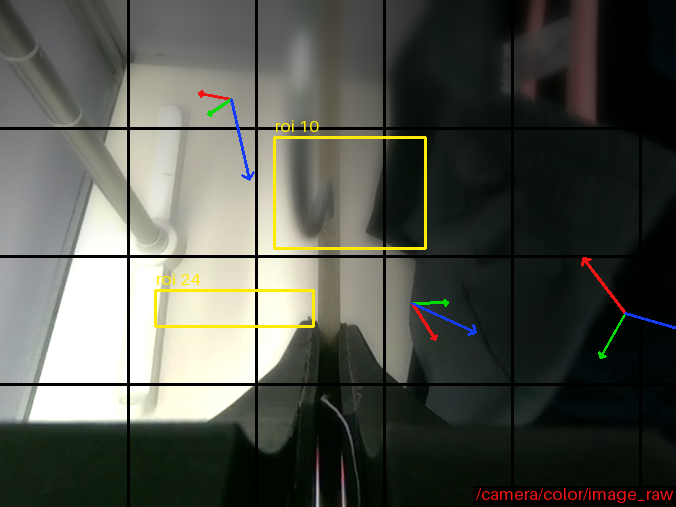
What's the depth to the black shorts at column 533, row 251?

6.7 inches

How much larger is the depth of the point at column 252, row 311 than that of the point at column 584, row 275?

16.2 inches

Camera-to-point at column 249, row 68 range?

26.9 inches

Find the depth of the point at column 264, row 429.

2.8 inches

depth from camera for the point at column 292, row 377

3.8 inches

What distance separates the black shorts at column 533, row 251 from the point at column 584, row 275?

0.9 inches

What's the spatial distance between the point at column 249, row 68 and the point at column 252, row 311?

13.3 inches

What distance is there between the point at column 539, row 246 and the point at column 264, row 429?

5.0 inches

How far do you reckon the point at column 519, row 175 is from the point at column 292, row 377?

4.7 inches

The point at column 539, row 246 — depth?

6.6 inches

